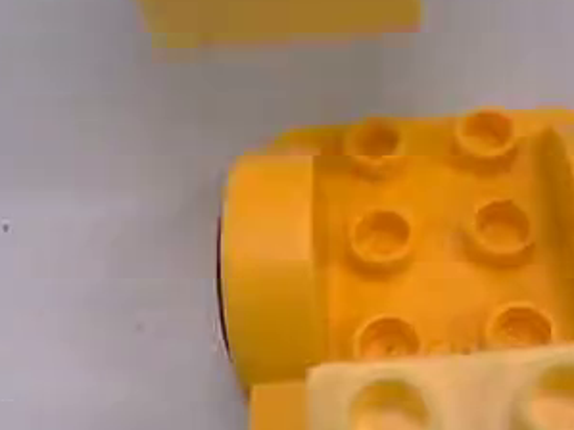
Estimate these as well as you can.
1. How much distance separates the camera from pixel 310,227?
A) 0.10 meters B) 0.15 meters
A)
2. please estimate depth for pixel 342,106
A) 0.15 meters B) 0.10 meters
A)
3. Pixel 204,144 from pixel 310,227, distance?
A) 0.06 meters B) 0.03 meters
A)
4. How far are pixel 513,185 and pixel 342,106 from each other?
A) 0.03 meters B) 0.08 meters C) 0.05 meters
C)
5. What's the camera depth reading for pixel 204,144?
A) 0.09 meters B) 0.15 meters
B)
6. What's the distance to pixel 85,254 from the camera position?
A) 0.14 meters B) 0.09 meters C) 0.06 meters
A)
